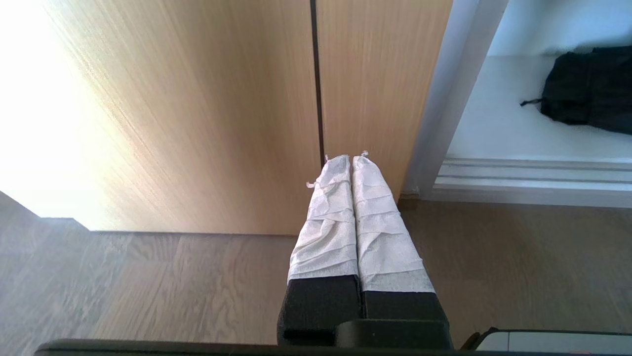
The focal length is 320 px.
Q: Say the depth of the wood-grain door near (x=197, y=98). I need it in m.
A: 0.479 m
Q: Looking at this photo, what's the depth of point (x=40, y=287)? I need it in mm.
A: 812 mm
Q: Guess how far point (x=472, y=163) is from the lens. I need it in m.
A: 0.869 m
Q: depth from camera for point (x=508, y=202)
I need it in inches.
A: 34.3 in
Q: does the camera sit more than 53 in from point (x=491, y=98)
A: no
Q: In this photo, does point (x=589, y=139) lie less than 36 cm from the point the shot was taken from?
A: no
